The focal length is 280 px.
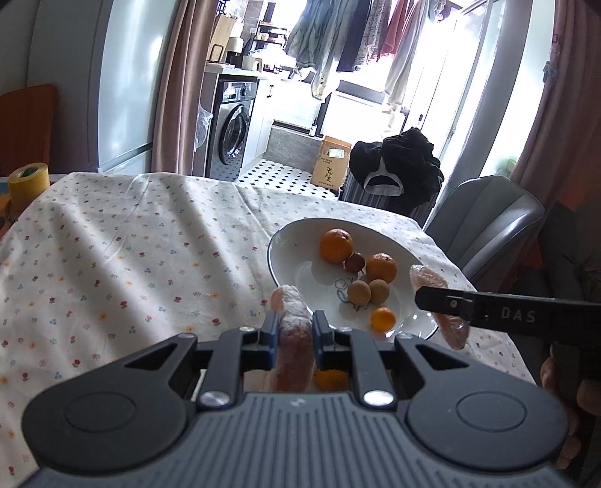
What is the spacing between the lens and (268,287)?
0.290 m

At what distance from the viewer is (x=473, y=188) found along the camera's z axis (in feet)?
3.081

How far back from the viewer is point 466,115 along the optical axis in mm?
1148

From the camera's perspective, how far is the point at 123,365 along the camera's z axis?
0.065m

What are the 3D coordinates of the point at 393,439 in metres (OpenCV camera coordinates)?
(0.020, 0.039, 0.045)

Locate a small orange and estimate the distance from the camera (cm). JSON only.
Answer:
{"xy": [331, 378], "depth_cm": 20.4}

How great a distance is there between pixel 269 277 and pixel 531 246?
1375mm

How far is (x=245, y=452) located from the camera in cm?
4.2

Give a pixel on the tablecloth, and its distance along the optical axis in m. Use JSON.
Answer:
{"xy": [132, 263], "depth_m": 0.266}

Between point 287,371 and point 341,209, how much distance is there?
1.377ft

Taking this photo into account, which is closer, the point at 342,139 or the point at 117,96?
the point at 117,96

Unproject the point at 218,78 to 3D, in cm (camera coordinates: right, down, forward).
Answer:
(-42.8, -95.6, 129.5)

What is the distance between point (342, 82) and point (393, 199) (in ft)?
5.648

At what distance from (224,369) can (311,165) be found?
2.770m

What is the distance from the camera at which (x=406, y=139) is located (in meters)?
1.141

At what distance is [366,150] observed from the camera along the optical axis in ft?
3.822

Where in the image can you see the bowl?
(280, 270)

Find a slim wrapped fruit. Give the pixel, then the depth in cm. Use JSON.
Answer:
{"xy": [294, 330], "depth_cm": 12.1}

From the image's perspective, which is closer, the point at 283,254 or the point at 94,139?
the point at 283,254

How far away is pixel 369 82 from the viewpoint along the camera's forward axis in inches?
86.38

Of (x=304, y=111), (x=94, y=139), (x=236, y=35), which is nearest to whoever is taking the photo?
(x=94, y=139)
